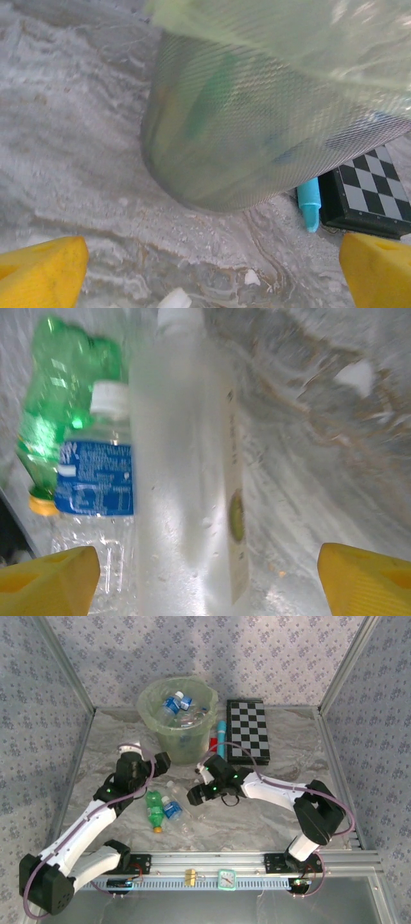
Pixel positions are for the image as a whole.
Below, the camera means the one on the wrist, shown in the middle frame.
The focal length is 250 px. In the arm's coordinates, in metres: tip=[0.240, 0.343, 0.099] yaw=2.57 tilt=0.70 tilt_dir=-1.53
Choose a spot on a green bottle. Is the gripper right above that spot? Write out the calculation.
Green bottle: at (51, 423)
Where the gripper would land: (261, 527)
Gap right in the image ≈ -0.135 m
Gap up in the image ≈ 0.075 m
Image right, in the arm's axes = (cos(yaw), sin(yaw)) = (cos(2.57), sin(2.57)) = (-0.841, 0.541)
Image up, in the arm's axes = (-sin(yaw), cos(yaw)) = (-0.541, -0.841)
Move = gap right · image right + gap up · image up = -0.135 · (-0.841, 0.541) + 0.075 · (-0.541, -0.841) = (0.073, -0.136) m
Goal = tip + move = (0.240, 0.343) + (0.073, -0.136) = (0.313, 0.207) m
Distance to move = √(0.073² + (-0.136)²) = 0.154 m
Lined up (within 0.02 m)? 0.154 ≥ 0.02, so no
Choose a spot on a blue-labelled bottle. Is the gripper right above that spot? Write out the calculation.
Blue-labelled bottle: at (96, 481)
Where the gripper would land: (261, 527)
Gap right in the image ≈ -0.084 m
Gap up in the image ≈ 0.031 m
Image right, in the arm's axes = (cos(yaw), sin(yaw)) = (cos(2.57), sin(2.57)) = (-0.841, 0.541)
Image up, in the arm's axes = (-sin(yaw), cos(yaw)) = (-0.541, -0.841)
Move = gap right · image right + gap up · image up = -0.084 · (-0.841, 0.541) + 0.031 · (-0.541, -0.841) = (0.054, -0.072) m
Goal = tip + move = (0.240, 0.343) + (0.054, -0.072) = (0.294, 0.271) m
Distance to move = √(0.054² + (-0.072)²) = 0.090 m
Lined up (within 0.02 m)? 0.090 ≥ 0.02, so no
